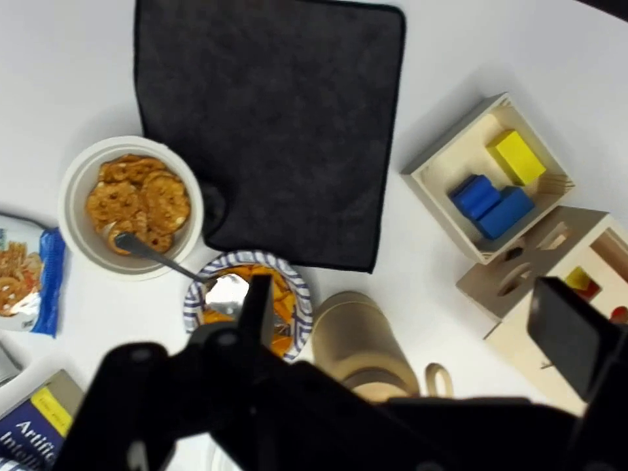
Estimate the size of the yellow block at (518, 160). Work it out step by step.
Physical size ≈ 6.5 cm
Opposite edges: (498, 135), (533, 180)
Size in the image = sqrt((533 - 498)^2 + (180 - 135)^2) = 57 px
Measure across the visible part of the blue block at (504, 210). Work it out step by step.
Physical size ≈ 6.5 cm
Opposite edges: (480, 231), (525, 193)
Size in the image = sqrt((525 - 480)^2 + (231 - 193)^2) = 59 px
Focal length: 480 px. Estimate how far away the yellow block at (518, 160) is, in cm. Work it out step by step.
Depth = focal length * physical size / size in the image = 480 * 6.5 / 57 = 54.7 cm
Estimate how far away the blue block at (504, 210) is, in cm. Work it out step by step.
Depth = focal length * physical size / size in the image = 480 * 6.5 / 59 = 52.9 cm
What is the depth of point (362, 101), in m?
0.56
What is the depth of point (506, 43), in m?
0.55
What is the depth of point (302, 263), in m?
0.58
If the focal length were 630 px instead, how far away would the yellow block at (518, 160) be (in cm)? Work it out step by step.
Depth = focal length * physical size / size in the image = 630 * 6.5 / 57 = 71.8 cm
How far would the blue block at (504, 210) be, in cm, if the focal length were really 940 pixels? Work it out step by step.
Depth = focal length * physical size / size in the image = 940 * 6.5 / 59 = 103.6 cm
